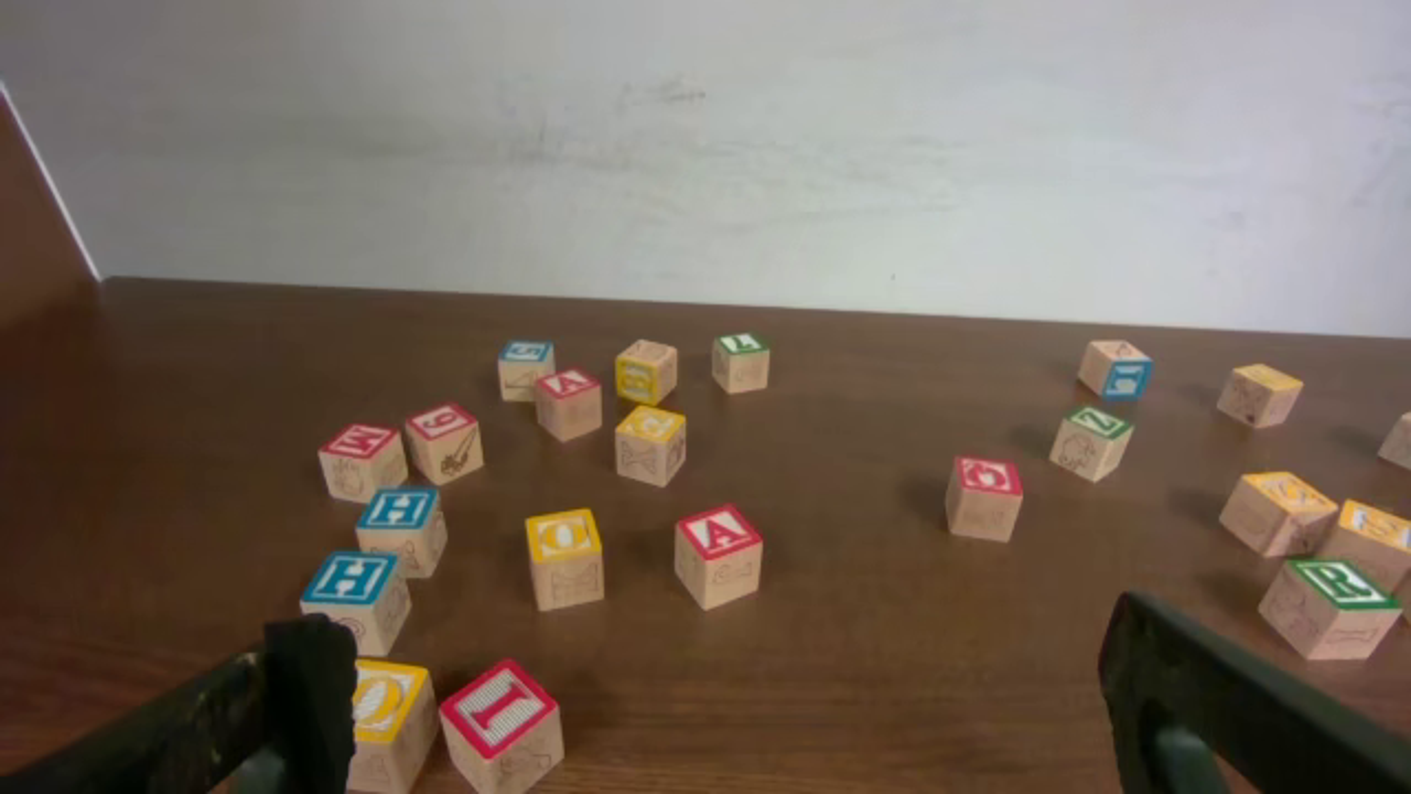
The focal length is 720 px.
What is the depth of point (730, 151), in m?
0.58
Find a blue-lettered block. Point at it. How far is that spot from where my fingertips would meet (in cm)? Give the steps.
Where the fingertips would meet: pixel (700, 651), depth ≈ 9.5 cm
Blue-lettered block: pixel (356, 592), depth ≈ 29.1 cm
Ahead = object depth - fingertip depth = 29.1 - 9.5 = 19.6 cm
Right of the fingertips ≈ -14.3 cm
Down from the fingertips ≈ 4.5 cm
Total distance = √(ahead² + right² + down²) = √(19.6² + (-14.3)² + 4.5²) = 24.7 cm
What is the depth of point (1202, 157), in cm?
55.8
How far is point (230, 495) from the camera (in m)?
0.39
